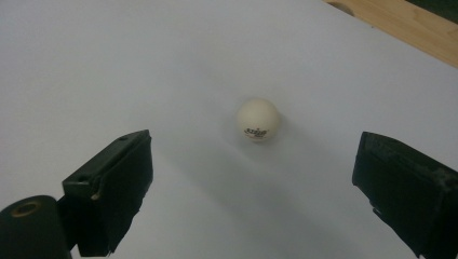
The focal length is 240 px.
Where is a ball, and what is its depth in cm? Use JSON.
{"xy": [258, 119], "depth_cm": 20.1}
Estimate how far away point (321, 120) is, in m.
0.241
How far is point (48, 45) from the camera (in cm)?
27.1
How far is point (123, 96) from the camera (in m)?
0.248
